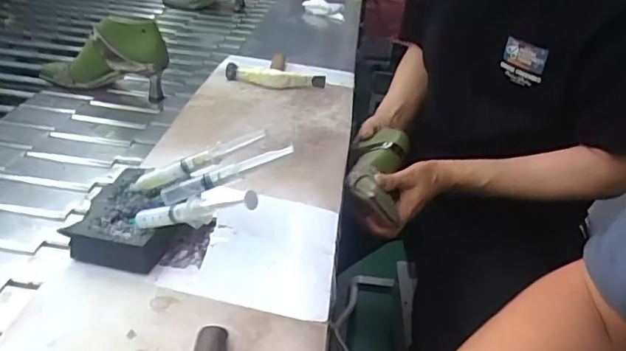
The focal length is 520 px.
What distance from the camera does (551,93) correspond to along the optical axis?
720 millimetres

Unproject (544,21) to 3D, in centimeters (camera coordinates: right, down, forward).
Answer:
(30.0, -20.0, 67.9)

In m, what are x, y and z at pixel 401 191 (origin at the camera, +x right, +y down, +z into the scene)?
(0.121, 0.022, 0.712)

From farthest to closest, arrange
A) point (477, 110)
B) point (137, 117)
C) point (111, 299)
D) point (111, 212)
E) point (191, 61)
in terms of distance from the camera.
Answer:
point (191, 61) → point (137, 117) → point (477, 110) → point (111, 212) → point (111, 299)

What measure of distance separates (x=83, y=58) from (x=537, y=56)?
722 mm

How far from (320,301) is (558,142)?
0.453 meters

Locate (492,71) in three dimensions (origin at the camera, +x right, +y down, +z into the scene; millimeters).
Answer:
(264, -154, 773)

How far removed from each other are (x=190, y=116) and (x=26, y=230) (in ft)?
0.926

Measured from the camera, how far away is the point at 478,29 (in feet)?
2.344

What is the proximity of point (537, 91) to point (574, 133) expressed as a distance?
0.076 m

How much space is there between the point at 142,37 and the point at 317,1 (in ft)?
2.207

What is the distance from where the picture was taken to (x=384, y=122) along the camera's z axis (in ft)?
3.069

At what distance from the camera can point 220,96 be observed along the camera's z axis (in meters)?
0.856

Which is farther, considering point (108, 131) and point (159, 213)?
point (108, 131)

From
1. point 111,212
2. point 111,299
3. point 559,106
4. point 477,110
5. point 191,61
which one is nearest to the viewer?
point 111,299

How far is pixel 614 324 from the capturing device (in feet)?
1.172

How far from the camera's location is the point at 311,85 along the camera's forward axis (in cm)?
90.1

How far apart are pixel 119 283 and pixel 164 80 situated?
0.640 metres

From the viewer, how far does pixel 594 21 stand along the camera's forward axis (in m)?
0.652

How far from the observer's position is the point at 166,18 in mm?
1547

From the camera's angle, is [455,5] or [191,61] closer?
[455,5]

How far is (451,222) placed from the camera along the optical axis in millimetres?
761

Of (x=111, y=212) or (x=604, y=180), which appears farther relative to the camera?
(x=604, y=180)
